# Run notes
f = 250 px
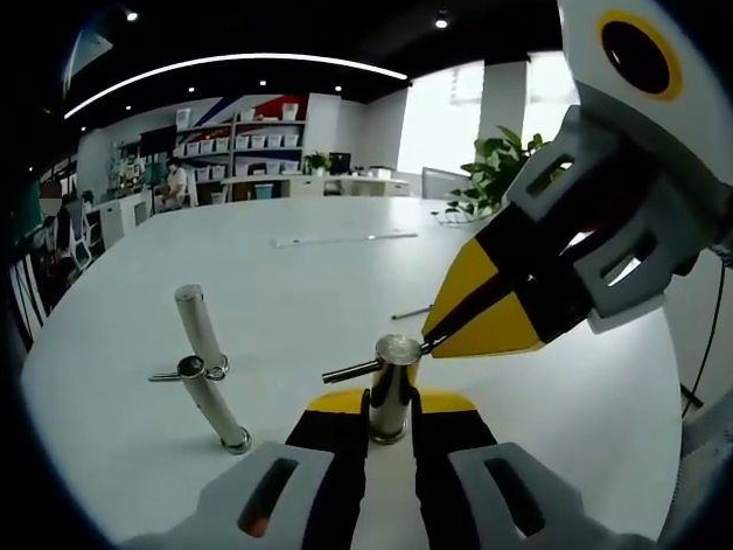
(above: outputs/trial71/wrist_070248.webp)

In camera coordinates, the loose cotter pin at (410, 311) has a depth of 0.25 meters.
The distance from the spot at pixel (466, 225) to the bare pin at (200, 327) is 0.73 meters.
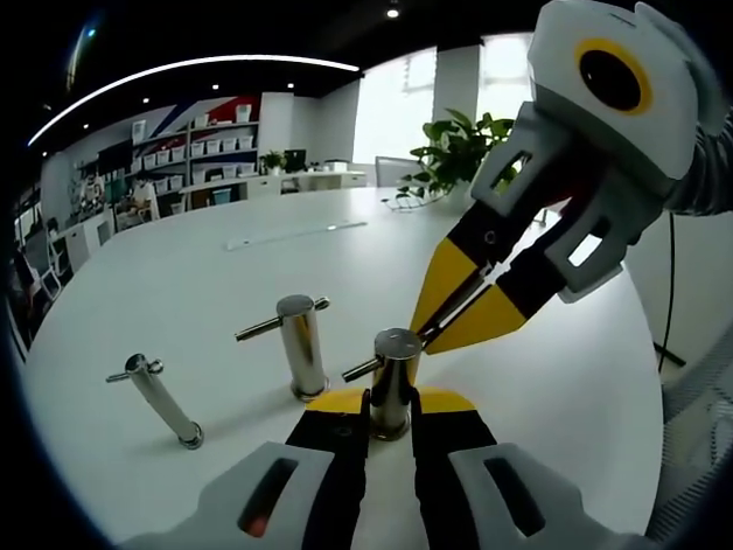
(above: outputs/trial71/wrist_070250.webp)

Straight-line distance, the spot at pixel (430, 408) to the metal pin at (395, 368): 0.02 meters.
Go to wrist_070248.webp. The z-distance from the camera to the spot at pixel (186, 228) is 0.49 meters.
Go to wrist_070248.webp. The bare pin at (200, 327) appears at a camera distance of 0.13 meters.
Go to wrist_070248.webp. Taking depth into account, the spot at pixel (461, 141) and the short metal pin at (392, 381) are 3.83 meters apart.
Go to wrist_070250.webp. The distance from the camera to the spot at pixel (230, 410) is 0.12 meters.
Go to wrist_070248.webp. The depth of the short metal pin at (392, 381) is 0.10 meters.
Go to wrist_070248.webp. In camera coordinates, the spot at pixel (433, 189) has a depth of 1.57 meters.
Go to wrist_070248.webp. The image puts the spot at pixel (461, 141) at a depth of 3.07 meters.
